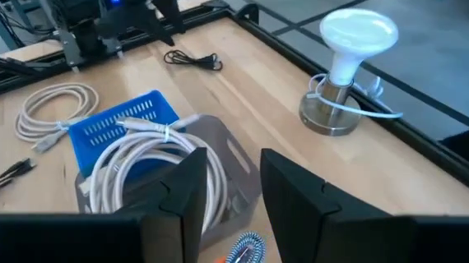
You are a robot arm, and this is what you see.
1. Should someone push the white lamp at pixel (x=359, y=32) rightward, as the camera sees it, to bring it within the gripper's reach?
no
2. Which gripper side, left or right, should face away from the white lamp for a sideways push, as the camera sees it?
left
